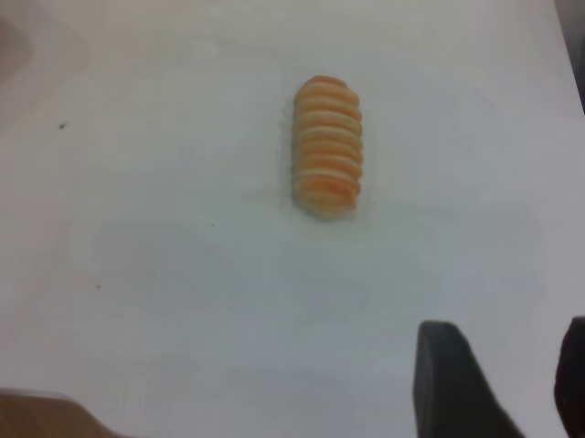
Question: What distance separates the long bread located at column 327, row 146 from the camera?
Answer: 479 mm

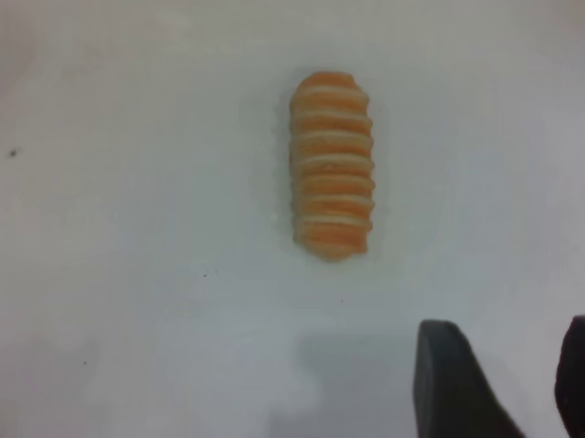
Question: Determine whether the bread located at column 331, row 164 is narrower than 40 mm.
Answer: no

